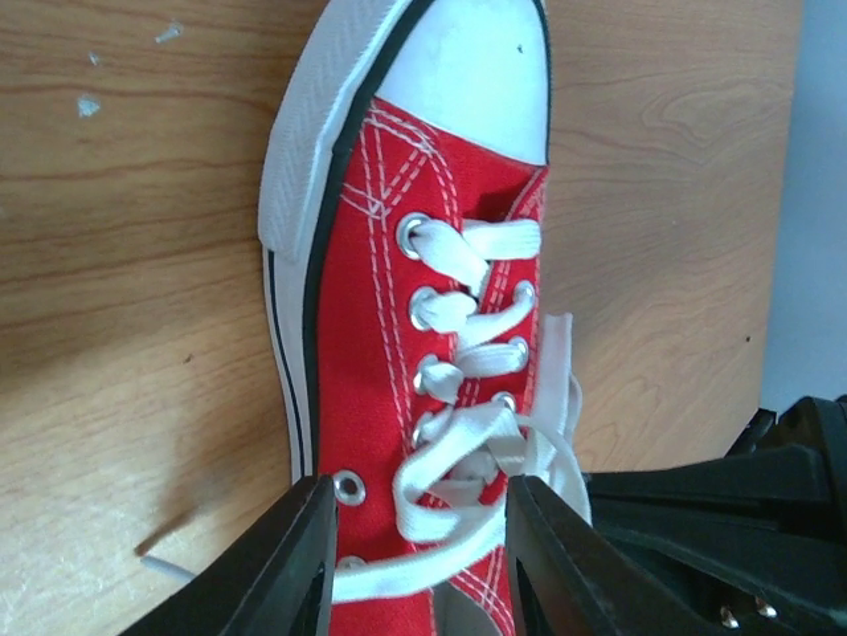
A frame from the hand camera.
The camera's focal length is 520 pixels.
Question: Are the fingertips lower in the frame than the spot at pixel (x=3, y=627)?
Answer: no

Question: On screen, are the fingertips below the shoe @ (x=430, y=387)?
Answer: yes

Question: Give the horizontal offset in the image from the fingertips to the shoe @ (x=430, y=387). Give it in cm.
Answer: 0.2 cm right

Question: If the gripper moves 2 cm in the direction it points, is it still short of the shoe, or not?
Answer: yes

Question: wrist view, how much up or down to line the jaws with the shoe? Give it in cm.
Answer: 0.5 cm up

